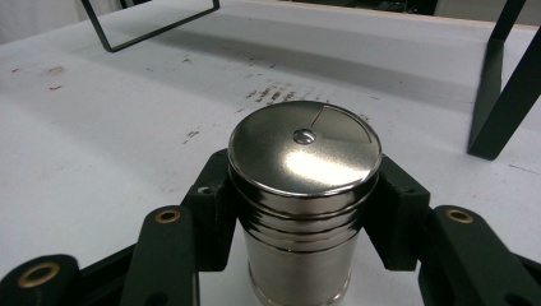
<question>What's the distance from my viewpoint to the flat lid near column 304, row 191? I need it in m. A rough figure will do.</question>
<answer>0.06</answer>
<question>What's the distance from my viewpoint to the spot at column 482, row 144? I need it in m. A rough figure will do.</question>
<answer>0.17</answer>
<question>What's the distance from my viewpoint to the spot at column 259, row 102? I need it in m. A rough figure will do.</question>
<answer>0.24</answer>
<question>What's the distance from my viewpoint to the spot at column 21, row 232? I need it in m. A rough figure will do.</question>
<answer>0.15</answer>
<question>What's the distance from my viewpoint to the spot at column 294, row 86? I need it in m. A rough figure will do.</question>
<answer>0.26</answer>
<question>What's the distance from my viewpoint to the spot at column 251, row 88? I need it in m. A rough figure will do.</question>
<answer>0.26</answer>
